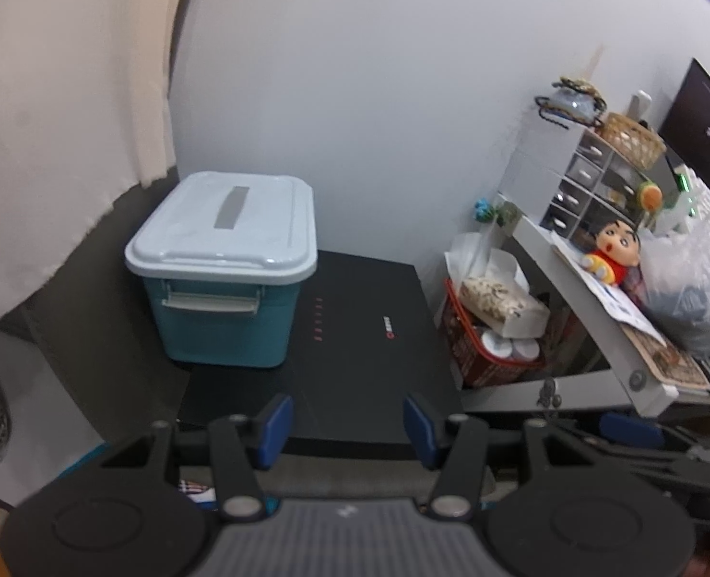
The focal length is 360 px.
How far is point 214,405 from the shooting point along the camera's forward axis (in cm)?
36.9

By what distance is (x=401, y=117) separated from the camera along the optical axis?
1.855 feet

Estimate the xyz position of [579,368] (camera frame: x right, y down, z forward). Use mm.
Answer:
(497, 166, 653)

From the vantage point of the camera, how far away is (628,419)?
6.81 inches

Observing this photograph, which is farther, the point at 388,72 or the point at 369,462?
the point at 388,72

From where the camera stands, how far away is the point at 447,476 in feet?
0.220

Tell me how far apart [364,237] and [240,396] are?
0.411m

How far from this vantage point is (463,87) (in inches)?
20.85

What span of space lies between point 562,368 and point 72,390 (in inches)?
31.17

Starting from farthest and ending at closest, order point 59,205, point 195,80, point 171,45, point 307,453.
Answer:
point 195,80 → point 171,45 → point 307,453 → point 59,205

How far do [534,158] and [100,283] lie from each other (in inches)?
25.65

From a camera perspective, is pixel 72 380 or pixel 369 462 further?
pixel 369 462

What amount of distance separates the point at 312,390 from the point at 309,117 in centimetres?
44.8

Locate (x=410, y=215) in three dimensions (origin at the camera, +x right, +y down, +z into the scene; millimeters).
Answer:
(107, -141, 670)

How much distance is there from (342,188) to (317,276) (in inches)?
6.65

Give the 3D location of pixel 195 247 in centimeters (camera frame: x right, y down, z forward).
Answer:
(-16.0, -4.3, 33.2)

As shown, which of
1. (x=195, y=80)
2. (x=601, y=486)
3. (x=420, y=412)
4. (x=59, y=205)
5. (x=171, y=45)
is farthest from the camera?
(x=195, y=80)

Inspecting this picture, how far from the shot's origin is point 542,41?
1.509ft

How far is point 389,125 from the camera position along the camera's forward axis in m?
0.574

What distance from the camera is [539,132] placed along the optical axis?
1.703 feet

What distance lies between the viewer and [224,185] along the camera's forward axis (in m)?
0.485

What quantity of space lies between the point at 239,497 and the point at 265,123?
621mm
